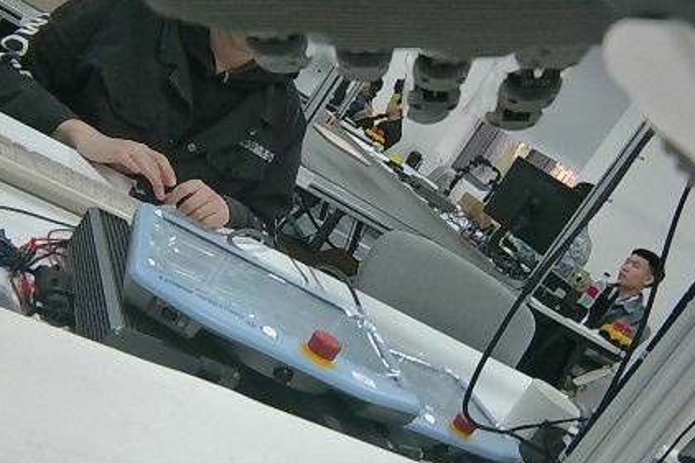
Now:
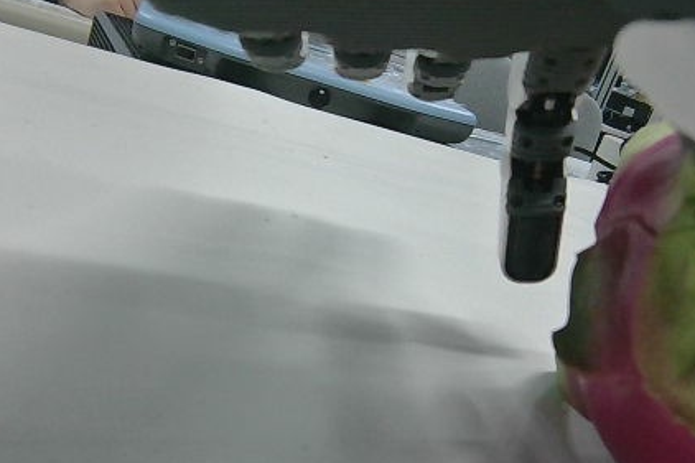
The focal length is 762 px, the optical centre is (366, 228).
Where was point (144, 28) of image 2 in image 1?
[136, 283]
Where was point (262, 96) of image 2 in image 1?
[232, 400]
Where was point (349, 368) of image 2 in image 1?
out of view
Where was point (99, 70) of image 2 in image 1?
[91, 393]
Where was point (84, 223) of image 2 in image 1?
out of view
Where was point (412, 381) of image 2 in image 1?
out of view
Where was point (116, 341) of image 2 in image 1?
out of view
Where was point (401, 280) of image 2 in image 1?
out of view
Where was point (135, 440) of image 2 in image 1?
out of view
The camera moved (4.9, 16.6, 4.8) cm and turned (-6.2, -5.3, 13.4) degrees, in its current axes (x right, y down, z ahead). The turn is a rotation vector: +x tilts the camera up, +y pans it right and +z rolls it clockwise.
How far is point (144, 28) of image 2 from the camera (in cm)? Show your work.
In image 1: (136, 283)
Lens distortion: small
With the camera's turn undone = (136, 283) rotated by (6.2, 5.3, -13.4) degrees = (220, 243)
Parallax in y = 243 - 28 = 215 px
Pixels from centre = 243 - 228 = 15 px
Depth = (focal length * move down - pixels from centre * move ahead) / parallax = (762 * 16.6 - 15 * 4.8) / 215 = (12649.2 - 72) / 215 = 12577.2 / 215 = 58.5 cm
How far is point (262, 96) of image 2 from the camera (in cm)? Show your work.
In image 1: (232, 400)
Lens distortion: small
With the camera's turn undone = (232, 400) rotated by (6.2, 5.3, -13.4) degrees = (338, 332)
Parallax in y = 332 - 96 = 236 px
Pixels from centre = 332 - 228 = 104 px
Depth = (focal length * move down - pixels from centre * move ahead) / parallax = (762 * 16.6 - 104 * 4.8) / 236 = (12649.2 - 499.2) / 236 = 12150 / 236 = 51.5 cm
